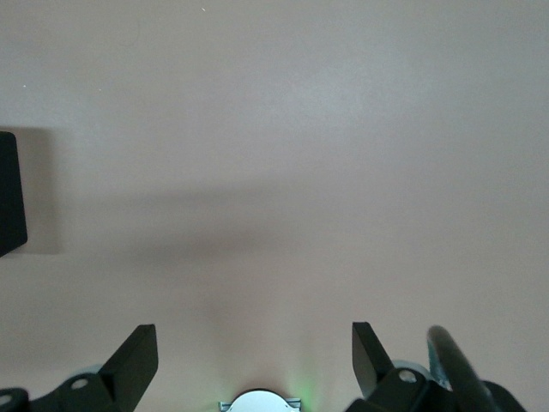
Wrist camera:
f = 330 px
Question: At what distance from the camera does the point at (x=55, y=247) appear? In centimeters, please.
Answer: 68.0 cm

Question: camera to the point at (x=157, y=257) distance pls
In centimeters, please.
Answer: 68.2 cm

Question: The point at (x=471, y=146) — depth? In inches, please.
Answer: 24.7 in

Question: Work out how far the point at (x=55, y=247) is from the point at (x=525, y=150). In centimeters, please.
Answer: 95.3 cm

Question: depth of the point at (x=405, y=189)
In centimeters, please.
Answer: 64.7 cm

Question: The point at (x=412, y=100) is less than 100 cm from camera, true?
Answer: Yes

